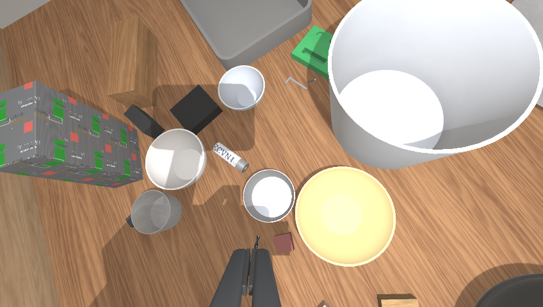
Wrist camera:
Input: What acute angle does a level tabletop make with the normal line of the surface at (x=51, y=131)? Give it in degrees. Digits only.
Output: 0
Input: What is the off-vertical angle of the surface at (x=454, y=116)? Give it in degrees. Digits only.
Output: 5
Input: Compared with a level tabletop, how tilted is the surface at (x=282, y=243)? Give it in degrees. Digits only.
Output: 0
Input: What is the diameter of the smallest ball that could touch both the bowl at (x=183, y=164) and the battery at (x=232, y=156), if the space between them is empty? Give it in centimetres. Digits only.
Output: 1.3
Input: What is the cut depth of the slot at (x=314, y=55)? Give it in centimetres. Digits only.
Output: 1.4
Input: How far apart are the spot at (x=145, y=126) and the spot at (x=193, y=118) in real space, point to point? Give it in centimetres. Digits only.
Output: 9.0
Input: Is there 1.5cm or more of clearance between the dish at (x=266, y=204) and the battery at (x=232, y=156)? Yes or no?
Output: Yes
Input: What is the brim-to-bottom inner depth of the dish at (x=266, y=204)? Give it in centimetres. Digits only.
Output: 2.8
